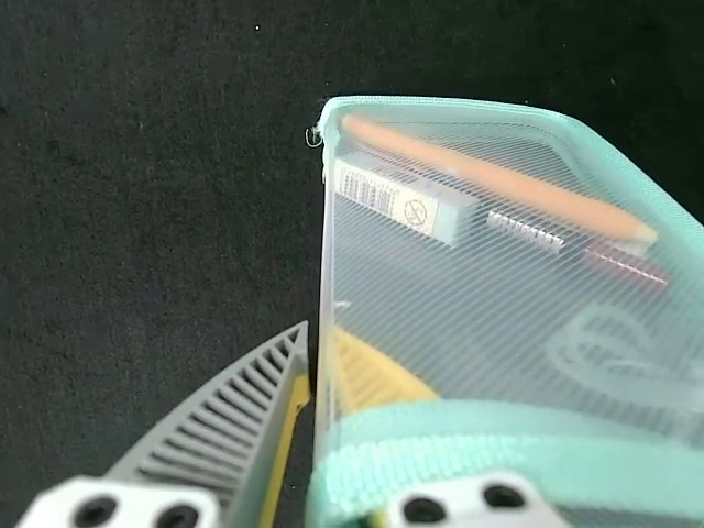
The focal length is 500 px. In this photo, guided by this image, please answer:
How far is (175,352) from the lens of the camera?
25.9 cm

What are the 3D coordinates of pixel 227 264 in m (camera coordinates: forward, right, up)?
(0.249, -0.056, -0.004)

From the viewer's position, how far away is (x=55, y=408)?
26.8cm

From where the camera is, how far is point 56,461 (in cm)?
27.6

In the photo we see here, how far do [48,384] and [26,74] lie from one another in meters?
0.156

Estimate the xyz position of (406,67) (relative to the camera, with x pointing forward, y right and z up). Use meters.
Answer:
(0.227, 0.030, 0.086)

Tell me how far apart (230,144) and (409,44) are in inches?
3.69

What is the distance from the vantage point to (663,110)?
229 mm

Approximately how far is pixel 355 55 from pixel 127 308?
0.167 meters

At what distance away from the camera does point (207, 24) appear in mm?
225

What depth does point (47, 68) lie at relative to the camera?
23.2 centimetres

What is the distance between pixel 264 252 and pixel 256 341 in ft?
0.156

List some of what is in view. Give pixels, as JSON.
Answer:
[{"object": "orange pencil", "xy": [495, 182]}, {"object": "white block", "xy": [400, 205]}]

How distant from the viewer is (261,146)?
0.236m

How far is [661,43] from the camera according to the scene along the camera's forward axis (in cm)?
22.3
